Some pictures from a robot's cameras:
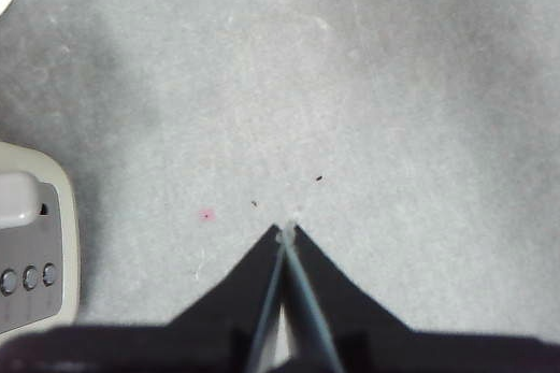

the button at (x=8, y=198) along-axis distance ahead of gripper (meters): 0.10
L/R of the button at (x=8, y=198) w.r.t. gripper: left
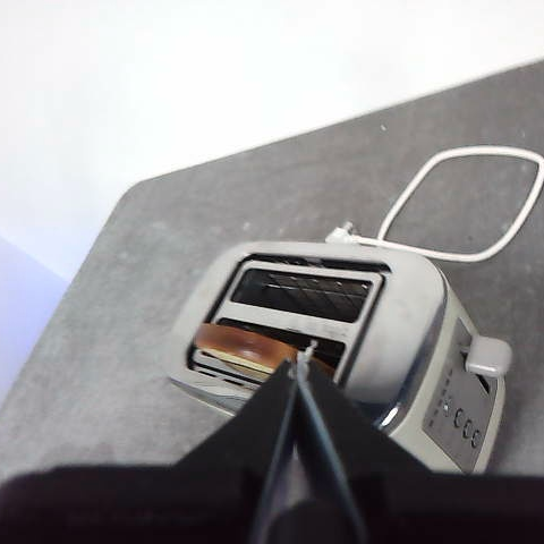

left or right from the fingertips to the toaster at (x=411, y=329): right
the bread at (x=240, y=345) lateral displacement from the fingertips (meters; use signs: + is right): -0.05
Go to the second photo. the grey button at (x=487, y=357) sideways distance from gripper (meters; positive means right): +0.12
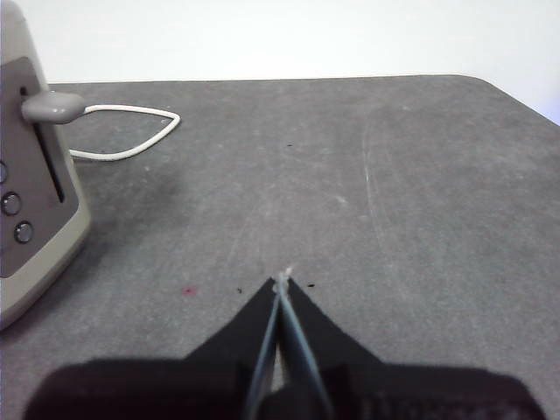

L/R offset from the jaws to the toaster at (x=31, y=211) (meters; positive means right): -0.16
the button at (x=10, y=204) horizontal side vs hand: left
